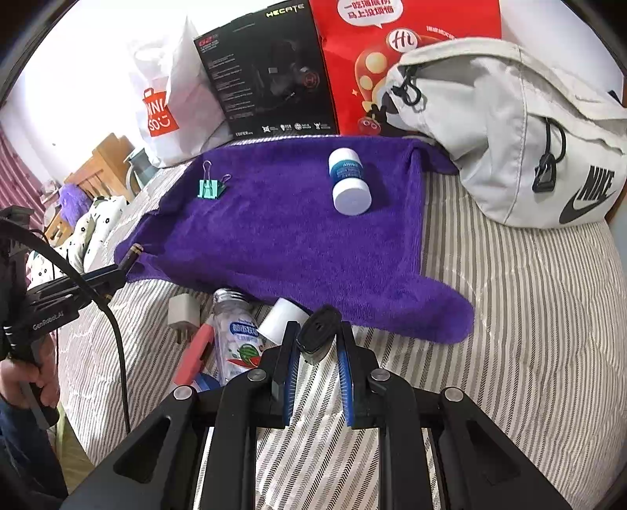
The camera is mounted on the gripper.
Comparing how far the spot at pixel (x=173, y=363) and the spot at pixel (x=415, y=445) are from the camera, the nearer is the spot at pixel (x=415, y=445).
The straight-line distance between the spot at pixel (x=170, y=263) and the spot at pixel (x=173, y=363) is 0.098 m.
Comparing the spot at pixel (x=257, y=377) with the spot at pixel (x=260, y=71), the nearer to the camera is the spot at pixel (x=257, y=377).
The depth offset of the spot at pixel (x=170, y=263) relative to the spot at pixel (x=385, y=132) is -0.080 m.
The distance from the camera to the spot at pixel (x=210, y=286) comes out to 0.203 m.
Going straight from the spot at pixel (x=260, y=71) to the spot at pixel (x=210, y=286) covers 0.322 m.
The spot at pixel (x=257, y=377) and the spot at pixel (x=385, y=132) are 0.330 m apart.
